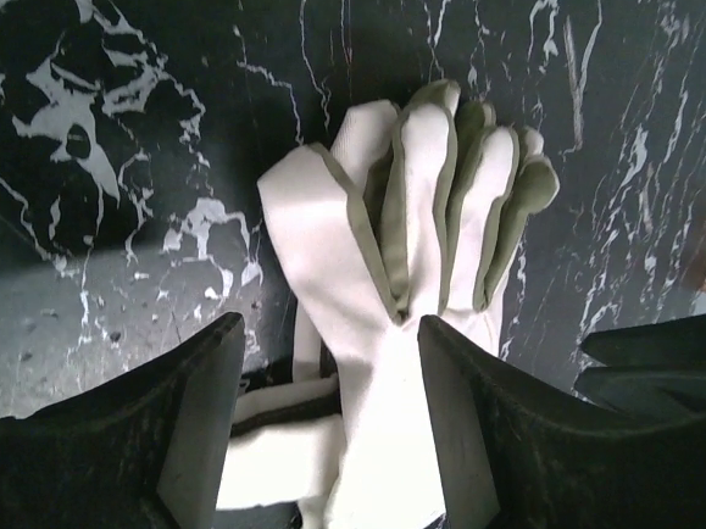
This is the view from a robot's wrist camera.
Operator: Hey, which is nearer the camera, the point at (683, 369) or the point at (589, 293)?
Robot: The point at (683, 369)
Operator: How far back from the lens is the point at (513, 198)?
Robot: About 219 millimetres
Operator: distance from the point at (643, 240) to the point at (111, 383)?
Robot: About 434 millimetres
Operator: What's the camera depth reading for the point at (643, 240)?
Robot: About 409 millimetres
